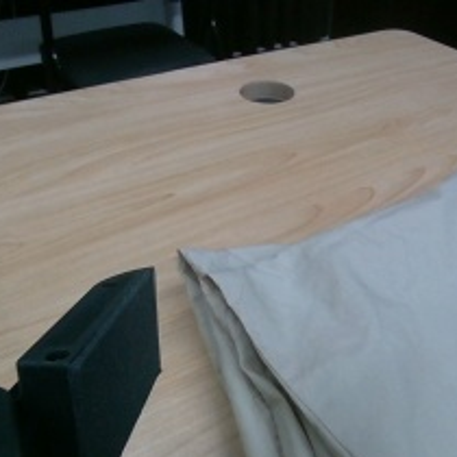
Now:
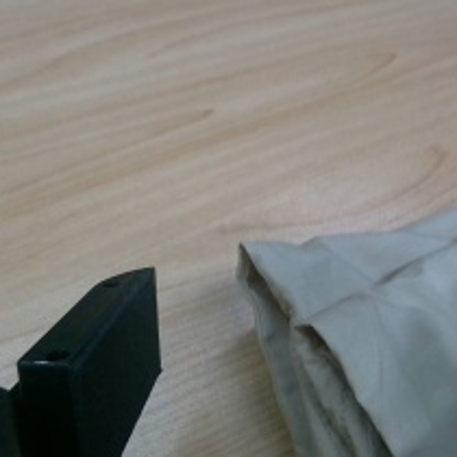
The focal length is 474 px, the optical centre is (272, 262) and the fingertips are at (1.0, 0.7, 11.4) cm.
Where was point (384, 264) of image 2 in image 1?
[257, 255]
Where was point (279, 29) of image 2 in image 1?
[220, 143]
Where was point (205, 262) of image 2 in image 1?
[165, 275]
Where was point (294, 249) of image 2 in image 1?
[209, 251]
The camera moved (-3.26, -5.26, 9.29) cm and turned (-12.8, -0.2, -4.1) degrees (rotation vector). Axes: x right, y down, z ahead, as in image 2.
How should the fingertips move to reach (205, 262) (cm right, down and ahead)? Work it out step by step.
In image 1: (165, 275)
Lens distortion: small
Without the rotation = (165, 275) rotated by (12.8, 0.2, 4.1) degrees = (168, 160)
Shift in y = 160 − 262 = -102 px
Pixels from centre = 160 − 262 = -102 px
Depth = (focal length × move down − pixels from centre × move ahead) ÷ shift = (474 × (-5.26) − (-102) × 9.29) ÷ (-102) = (-2493.24 − (-947.58)) ÷ (-102) = -1545.66 ÷ (-102) = 15.2 cm
Right of the camera = (x − centre x) × depth ÷ focal length = (205 − 272) × 15.2 ÷ 474 = -2.1 cm
Down from the camera = (y − centre y) × depth ÷ focal length = (262 − 262) × 15.2 ÷ 474 = 0.0 cm
From the fingertips = (right, down, depth) − fingertips = (-2.1, 0.0, 15.2) − (1.0, 0.7, 11.4) = (-3.1, -0.7, 3.8) cm
Would closing now pinch that exact spot? no
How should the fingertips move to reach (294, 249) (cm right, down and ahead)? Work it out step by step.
In image 1: (209, 251)
Lens distortion: small
Without the rotation = (209, 251) rotated by (12.8, 0.2, 4.1) degrees = (214, 138)
Shift in y = 138 − 249 = -111 px
Pixels from centre = 138 − 262 = -124 px
Depth = (focal length × move down − pixels from centre × move ahead) ÷ shift = (474 × (-5.26) − (-124) × 9.29) ÷ (-111) = (-2493.24 − (-1151.96)) ÷ (-111) = -1341.28 ÷ (-111) = 12.1 cm
Right of the camera = (x − centre x) × depth ÷ focal length = (294 − 272) × 12.1 ÷ 474 = 0.6 cm
Down from the camera = (y − centre y) × depth ÷ focal length = (249 − 262) × 12.1 ÷ 474 = -0.3 cm
From the fingertips = (right, down, depth) − fingertips = (0.6, -0.3, 12.1) − (1.0, 0.7, 11.4) = (-0.4, -1.0, 0.7) cm
Would closing now pinch that exact spot? maybe
